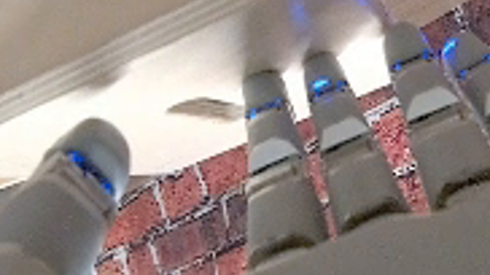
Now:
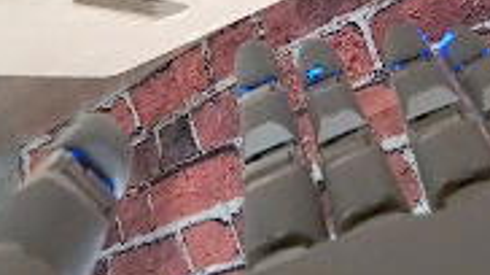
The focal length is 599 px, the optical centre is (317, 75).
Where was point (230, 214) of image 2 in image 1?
out of view
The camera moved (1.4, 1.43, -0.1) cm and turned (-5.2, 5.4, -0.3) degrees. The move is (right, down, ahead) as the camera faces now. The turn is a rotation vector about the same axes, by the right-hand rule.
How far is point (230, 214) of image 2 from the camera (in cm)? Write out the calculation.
Same point in image 1: out of view, so can't triangulate
Depth ≈ 78.9 cm
